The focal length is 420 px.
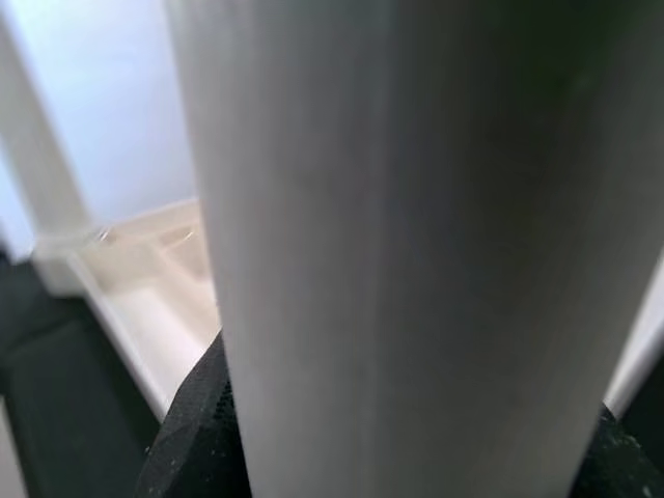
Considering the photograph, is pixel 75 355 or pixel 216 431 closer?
pixel 216 431

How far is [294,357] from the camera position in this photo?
0.174 feet

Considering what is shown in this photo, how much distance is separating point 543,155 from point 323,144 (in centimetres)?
2.1

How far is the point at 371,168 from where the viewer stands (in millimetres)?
41

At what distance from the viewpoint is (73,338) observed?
0.906 feet

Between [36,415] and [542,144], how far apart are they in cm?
28.0

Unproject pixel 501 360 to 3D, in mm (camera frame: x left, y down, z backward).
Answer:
(-20, 13, -48)

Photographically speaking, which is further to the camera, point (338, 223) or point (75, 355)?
point (75, 355)

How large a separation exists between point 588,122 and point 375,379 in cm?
3.5

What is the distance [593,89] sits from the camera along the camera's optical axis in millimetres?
38

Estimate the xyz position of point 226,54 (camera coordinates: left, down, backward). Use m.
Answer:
(0.011, -0.020, -0.043)

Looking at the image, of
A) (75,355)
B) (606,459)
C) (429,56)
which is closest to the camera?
(429,56)

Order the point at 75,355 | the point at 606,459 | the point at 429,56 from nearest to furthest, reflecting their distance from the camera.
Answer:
the point at 429,56 → the point at 606,459 → the point at 75,355

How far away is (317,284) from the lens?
48 mm

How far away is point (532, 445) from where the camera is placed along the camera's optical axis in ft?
0.18

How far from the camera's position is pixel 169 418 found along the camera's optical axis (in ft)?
0.21

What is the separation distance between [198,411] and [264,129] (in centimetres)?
4.4

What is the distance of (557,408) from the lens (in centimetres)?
5.5

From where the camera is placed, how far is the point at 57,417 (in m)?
0.22

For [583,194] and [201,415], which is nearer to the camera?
[583,194]

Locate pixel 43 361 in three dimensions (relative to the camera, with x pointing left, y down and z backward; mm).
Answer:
(180, 72, -264)

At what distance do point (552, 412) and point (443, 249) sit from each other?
0.099ft

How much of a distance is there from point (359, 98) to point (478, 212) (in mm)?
16
